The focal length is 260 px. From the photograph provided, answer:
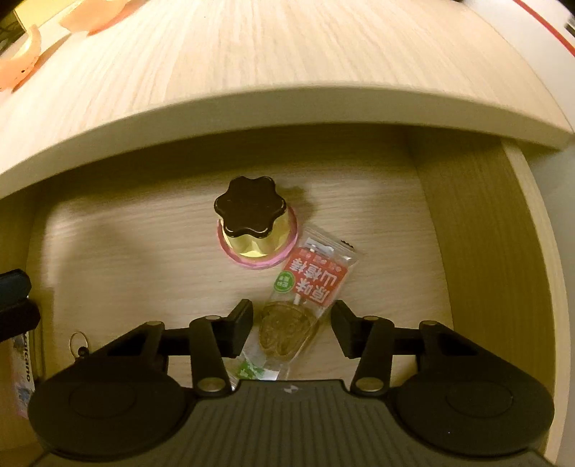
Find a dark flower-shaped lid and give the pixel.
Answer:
(252, 212)

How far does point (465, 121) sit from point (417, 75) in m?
0.032

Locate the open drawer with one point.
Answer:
[478, 252]

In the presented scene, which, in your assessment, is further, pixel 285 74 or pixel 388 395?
pixel 285 74

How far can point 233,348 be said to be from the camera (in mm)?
95

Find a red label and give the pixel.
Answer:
[306, 298]

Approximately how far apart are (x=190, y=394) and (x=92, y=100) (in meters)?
0.124

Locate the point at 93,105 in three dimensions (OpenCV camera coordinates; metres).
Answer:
(-0.088, -0.061, 0.081)

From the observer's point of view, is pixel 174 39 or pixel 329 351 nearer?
pixel 174 39

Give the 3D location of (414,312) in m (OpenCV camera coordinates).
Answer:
(0.087, 0.049, 0.174)

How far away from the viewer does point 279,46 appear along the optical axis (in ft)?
0.291

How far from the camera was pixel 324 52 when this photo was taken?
0.286 ft

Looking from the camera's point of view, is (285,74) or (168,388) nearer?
(168,388)

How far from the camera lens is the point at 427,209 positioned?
0.199 meters

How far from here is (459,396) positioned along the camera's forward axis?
4.6 centimetres

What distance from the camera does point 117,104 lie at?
3.13 inches

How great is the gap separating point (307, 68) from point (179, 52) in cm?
6.2

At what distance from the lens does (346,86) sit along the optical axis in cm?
8.1

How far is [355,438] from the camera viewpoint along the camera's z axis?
0.040 m

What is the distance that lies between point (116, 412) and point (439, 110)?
144 millimetres
